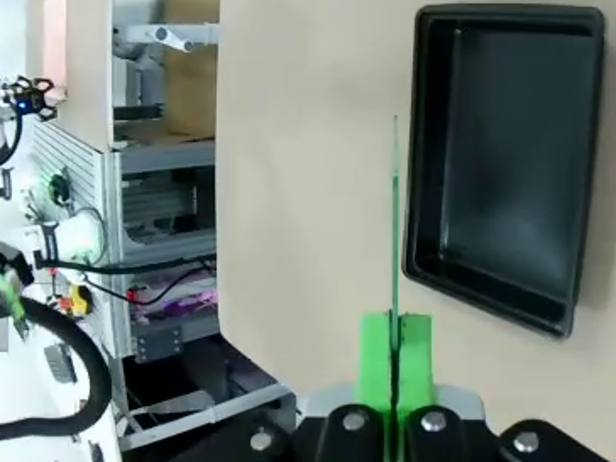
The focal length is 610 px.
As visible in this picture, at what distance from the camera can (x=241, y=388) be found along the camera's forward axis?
2415 millimetres

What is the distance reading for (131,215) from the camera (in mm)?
2217

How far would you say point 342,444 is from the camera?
103 mm

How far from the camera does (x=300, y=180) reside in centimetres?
56.2

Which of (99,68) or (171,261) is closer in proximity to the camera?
(99,68)

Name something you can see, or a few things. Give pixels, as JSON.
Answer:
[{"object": "BCB", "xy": [393, 212]}]

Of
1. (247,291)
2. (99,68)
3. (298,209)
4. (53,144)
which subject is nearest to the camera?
(298,209)

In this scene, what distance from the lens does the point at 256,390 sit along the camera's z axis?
7.136 feet

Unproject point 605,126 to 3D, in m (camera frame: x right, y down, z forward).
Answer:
(0.170, -0.059, 0.316)

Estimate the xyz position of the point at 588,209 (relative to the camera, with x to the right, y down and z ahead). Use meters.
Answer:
(0.154, -0.011, 0.310)

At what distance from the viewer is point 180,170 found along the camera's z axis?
2.305 m

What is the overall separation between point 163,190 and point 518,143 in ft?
6.746

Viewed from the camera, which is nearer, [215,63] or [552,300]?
[552,300]

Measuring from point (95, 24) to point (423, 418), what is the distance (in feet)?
5.196

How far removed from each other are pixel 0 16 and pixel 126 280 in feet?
6.091

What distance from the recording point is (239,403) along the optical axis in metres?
2.109

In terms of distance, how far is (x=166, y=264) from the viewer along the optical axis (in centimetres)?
168.6

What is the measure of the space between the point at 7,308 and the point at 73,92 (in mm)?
1423
